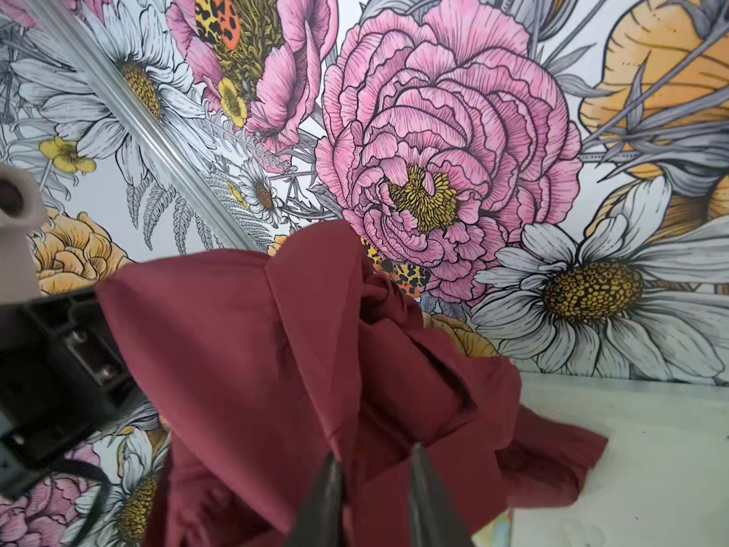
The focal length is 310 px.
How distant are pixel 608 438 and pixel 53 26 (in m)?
1.039

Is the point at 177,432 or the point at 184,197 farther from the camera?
the point at 184,197

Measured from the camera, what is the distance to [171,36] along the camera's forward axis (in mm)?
493

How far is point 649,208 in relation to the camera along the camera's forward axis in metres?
0.275

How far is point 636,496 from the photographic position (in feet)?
0.935

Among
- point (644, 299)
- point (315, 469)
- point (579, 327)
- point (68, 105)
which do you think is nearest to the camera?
point (315, 469)

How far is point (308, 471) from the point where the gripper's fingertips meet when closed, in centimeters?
2.8

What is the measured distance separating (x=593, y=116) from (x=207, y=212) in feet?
2.309

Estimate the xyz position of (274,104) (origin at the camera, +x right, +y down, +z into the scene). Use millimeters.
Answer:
(-129, -227, 461)

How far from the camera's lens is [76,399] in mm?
147

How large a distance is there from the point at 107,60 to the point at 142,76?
0.088 m

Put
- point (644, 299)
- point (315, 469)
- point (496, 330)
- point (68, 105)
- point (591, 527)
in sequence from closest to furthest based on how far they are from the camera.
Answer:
point (315, 469) < point (591, 527) < point (644, 299) < point (496, 330) < point (68, 105)

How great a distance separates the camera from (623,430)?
332 millimetres

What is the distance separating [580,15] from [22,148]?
2.594 ft

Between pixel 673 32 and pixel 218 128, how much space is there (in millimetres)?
592

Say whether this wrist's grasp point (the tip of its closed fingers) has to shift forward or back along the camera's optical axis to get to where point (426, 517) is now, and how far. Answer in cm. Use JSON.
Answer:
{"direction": "back", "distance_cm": 2.8}

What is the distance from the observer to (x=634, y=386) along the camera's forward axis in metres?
0.368

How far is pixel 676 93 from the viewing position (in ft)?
0.751

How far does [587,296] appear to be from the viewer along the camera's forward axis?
1.172 feet

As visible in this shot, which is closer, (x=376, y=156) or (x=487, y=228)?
(x=487, y=228)

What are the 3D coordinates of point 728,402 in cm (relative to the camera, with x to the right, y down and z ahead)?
(38.4, 12.6, 30.0)

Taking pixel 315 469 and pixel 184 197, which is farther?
pixel 184 197

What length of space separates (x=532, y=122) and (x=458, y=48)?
96mm

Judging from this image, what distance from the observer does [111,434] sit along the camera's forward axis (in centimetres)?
55.0

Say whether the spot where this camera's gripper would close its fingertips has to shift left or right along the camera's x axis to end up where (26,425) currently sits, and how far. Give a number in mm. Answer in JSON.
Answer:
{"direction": "left", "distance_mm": 146}

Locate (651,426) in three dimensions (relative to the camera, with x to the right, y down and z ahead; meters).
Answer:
(0.320, 0.159, 0.320)

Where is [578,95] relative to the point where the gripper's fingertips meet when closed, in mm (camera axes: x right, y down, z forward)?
(181, -197, 171)
